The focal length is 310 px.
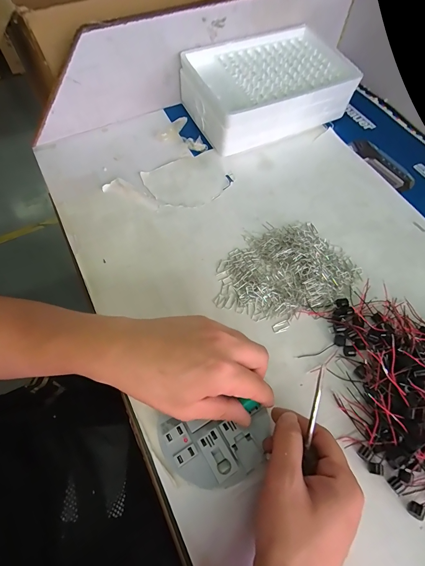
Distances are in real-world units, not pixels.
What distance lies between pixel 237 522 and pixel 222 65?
1.928ft

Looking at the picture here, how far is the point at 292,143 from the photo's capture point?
496 millimetres

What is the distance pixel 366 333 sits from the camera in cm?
33.4

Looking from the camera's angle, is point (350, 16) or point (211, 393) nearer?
point (211, 393)

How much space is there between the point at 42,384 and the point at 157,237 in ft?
1.017

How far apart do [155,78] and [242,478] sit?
1.807 ft

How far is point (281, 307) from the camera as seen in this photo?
14.00 inches

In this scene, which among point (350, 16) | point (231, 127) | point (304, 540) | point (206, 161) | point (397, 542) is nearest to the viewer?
point (304, 540)

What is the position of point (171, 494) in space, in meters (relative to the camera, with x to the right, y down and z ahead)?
(-0.036, 0.187, 0.270)

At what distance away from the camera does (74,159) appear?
1.530 feet

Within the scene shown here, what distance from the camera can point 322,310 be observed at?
358 mm

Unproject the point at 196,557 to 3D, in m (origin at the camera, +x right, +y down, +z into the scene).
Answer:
(-0.013, 0.227, 0.252)

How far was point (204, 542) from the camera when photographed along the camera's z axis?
25.8cm

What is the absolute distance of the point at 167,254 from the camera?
15.44 inches

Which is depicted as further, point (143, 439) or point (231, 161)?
point (231, 161)

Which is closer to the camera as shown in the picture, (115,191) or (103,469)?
(103,469)

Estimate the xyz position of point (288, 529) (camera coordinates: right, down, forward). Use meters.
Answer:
(0.049, 0.159, 0.198)

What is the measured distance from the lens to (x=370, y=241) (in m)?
0.411

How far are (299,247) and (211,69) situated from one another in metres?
0.322

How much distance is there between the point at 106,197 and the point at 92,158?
8.4 centimetres

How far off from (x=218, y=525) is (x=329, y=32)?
75.8 centimetres

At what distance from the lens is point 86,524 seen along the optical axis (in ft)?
1.107

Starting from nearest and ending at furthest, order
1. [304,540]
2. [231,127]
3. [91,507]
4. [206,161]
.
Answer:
[304,540] → [91,507] → [231,127] → [206,161]
